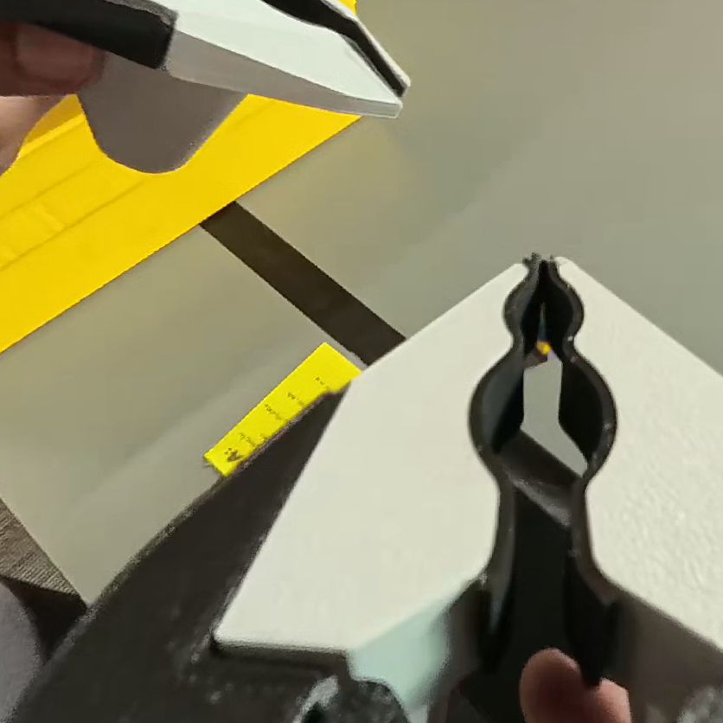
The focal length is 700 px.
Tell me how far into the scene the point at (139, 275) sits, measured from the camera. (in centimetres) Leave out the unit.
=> 43
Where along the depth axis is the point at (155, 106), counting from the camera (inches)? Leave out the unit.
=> 8
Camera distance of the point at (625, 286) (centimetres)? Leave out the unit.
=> 34
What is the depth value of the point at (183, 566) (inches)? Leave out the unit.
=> 3
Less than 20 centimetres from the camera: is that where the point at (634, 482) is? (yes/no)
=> Yes.
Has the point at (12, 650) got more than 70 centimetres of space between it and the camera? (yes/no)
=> No.
